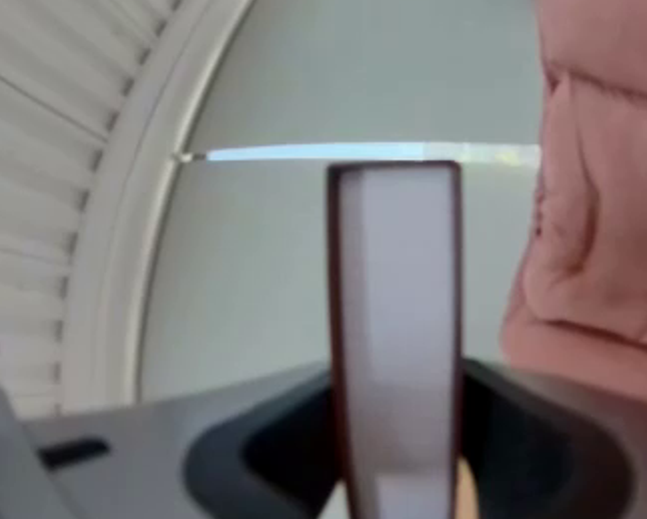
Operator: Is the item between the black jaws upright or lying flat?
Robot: It is upright.
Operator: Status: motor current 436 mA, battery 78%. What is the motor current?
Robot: 436 mA
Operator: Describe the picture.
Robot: A dark-edged, book-like object stands between black gripper jaws, with a pale grey surface, a bright strip, white slats on the left and pink padded fabric on the right.
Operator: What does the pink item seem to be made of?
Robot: Fabric
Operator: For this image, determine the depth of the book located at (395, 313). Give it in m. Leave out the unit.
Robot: 0.08
